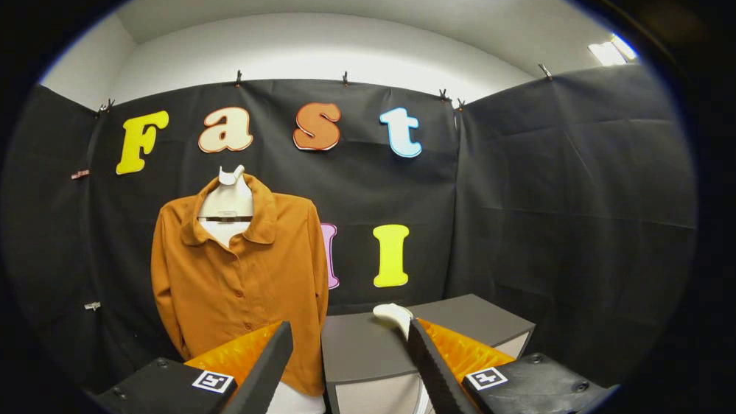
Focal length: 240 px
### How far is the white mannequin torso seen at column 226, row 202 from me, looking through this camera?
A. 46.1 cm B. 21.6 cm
A

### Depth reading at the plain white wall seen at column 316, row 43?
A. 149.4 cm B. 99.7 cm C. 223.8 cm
B

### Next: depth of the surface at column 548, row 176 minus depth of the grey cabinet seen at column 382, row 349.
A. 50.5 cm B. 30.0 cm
B

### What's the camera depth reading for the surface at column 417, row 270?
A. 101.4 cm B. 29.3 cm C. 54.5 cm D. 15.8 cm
A

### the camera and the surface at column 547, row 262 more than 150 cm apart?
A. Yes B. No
B

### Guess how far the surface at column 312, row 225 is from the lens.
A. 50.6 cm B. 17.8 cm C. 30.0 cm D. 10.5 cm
A

